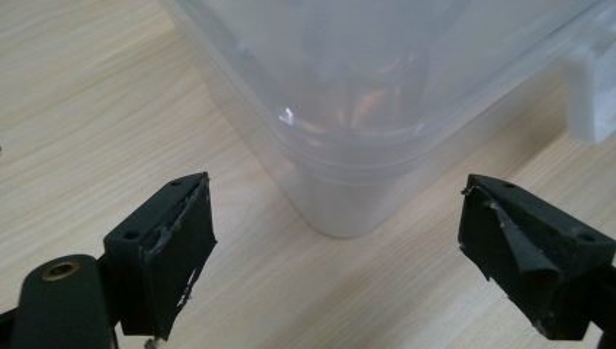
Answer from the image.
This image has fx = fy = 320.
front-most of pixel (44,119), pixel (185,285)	Pixel (185,285).
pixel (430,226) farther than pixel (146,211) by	11.4cm.
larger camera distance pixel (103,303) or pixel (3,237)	Pixel (3,237).
